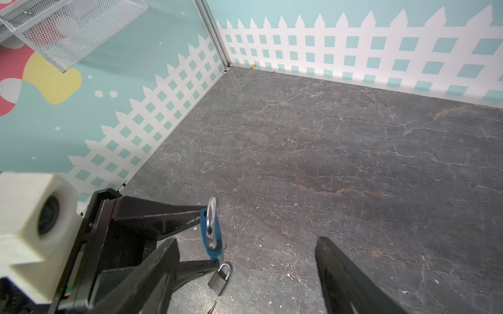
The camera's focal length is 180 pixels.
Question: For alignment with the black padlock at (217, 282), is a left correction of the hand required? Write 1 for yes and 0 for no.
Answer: 1

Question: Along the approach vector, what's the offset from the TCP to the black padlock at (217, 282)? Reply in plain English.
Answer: In the gripper's forward direction, the gap from the tips to the black padlock at (217, 282) measures 0.143m.

